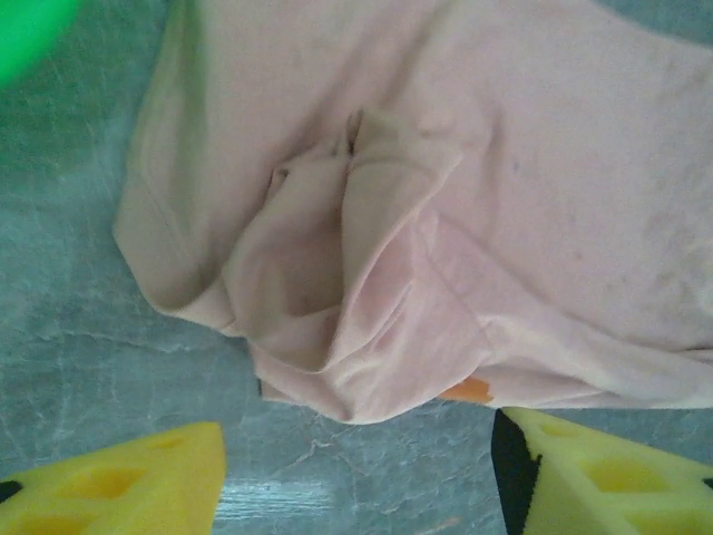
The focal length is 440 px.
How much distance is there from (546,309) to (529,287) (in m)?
0.026

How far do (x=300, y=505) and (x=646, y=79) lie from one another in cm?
42.2

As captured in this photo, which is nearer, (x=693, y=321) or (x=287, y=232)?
(x=287, y=232)

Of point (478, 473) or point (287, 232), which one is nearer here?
point (287, 232)

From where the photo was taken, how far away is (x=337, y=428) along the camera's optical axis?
25.3 cm

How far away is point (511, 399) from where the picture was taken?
1.045 ft

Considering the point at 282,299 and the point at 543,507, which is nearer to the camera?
the point at 543,507

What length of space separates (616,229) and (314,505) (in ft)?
1.039

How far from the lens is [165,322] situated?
204 mm

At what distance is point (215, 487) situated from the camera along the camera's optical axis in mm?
86

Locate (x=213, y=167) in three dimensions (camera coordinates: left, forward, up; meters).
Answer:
(0.066, 0.209, 0.048)

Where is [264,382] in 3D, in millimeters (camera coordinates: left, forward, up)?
(45, 228, -60)

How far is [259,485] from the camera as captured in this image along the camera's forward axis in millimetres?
233

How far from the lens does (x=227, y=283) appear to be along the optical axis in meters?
0.195

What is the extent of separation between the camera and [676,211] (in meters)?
0.377

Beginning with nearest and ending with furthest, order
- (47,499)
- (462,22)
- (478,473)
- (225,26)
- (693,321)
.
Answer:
(47,499)
(225,26)
(462,22)
(478,473)
(693,321)

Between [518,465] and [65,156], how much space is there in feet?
0.651

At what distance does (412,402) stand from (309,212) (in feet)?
0.373

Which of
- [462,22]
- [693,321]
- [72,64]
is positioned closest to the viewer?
[72,64]

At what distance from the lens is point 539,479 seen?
6.9 cm

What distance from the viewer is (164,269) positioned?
0.202 m

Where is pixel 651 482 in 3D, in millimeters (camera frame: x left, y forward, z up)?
(-44, 63, -31)

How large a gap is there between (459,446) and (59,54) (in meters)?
0.311
